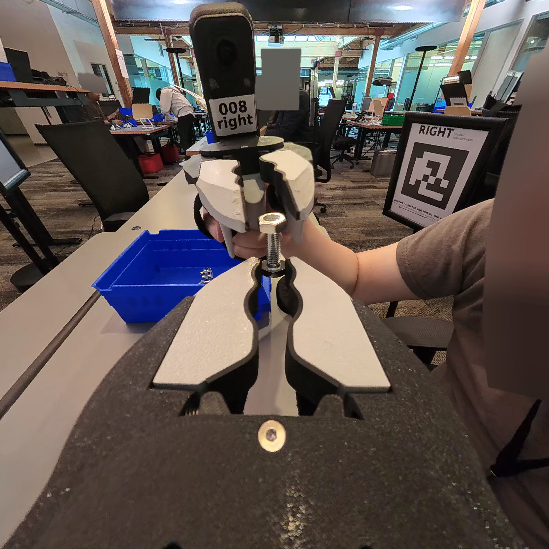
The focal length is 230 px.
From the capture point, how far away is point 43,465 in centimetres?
27.0

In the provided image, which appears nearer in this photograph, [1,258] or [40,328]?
[40,328]

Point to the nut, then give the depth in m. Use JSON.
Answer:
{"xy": [272, 266], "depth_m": 0.128}

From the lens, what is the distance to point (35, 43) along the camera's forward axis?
463.9cm

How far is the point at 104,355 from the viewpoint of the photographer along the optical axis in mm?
389

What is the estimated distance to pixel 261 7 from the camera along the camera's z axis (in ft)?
14.20

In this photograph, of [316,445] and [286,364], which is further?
[286,364]

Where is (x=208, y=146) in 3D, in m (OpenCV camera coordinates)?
(-0.058, -0.111, 0.200)

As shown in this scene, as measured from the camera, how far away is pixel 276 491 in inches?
1.65

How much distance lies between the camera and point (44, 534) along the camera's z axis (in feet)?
0.13

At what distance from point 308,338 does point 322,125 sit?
8.613 feet

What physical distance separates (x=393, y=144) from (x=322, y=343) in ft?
20.17

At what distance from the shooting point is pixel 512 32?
15.088 ft

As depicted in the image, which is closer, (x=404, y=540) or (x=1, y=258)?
(x=404, y=540)

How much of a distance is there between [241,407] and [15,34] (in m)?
8.00

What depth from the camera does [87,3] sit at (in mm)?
4961

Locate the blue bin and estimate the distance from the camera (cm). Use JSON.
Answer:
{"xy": [166, 267], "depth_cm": 59.2}

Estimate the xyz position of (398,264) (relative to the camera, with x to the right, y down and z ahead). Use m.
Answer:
(0.189, -0.015, 0.351)

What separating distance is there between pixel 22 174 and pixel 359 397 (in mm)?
1171
